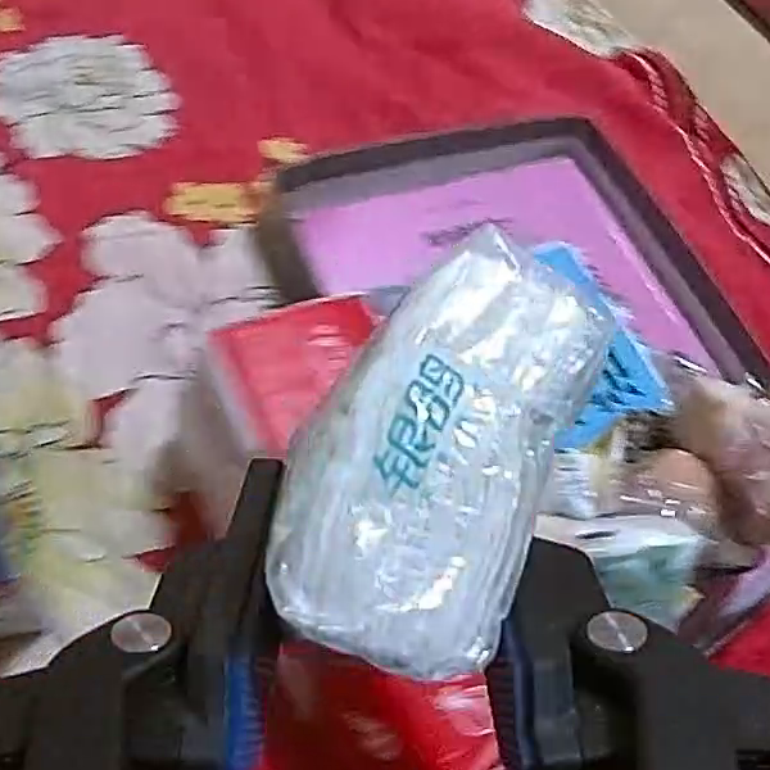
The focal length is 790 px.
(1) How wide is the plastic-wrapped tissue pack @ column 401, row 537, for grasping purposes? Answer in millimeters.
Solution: Something like 27 millimeters.
